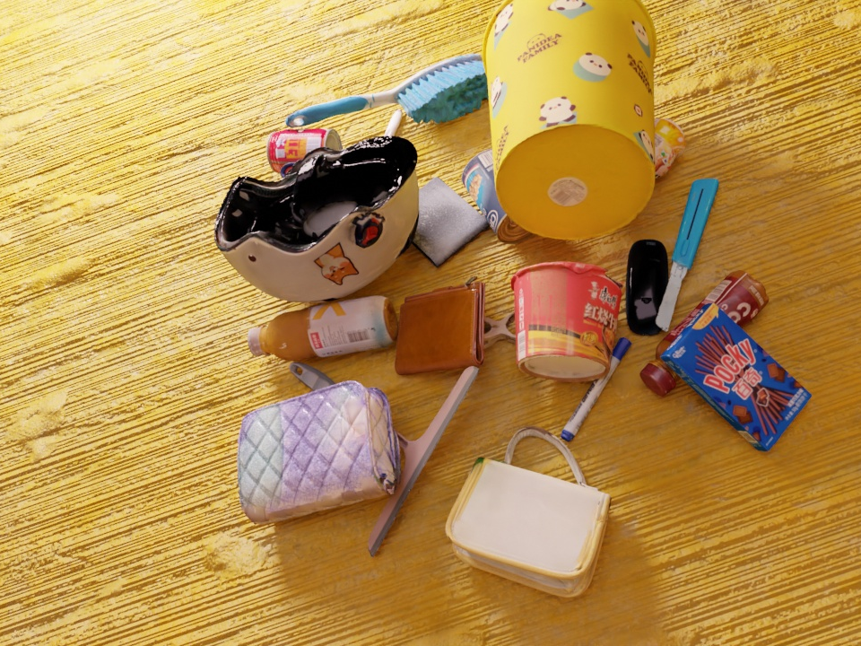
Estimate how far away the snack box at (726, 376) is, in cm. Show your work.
Edges: (684, 328), (788, 427)
Physical size across the view ≈ 16.0 cm
Size in the image = sqrt((788 - 684)^2 + (427 - 328)^2) = 144 px
Focal length ≈ 820 px
Distance from the camera = focal length * physical size / size in the image = 820 * 16.0 / 144 = 91.1 cm
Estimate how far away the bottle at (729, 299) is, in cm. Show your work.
Edges: (647, 387), (757, 280)
Physical size across the view ≈ 18.1 cm
Size in the image = sqrt((757 - 647)^2 + (387 - 280)^2) = 153 px
Distance from the camera = focal length * physical size / size in the image = 820 * 18.1 / 153 = 97.0 cm
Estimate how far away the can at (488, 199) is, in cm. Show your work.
Edges: (474, 155), (516, 242)
Physical size across the view ≈ 12.9 cm
Size in the image = sqrt((516 - 474)^2 + (242 - 155)^2) = 97 px
Distance from the camera = focal length * physical size / size in the image = 820 * 12.9 / 97 = 109.1 cm
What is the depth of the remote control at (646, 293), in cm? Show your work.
Edges: (651, 239), (640, 335)
Physical size across the view ≈ 12.1 cm
Size in the image = sqrt((651 - 640)^2 + (335 - 239)^2) = 97 px
Distance from the camera = focal length * physical size / size in the image = 820 * 12.1 / 97 = 102.3 cm
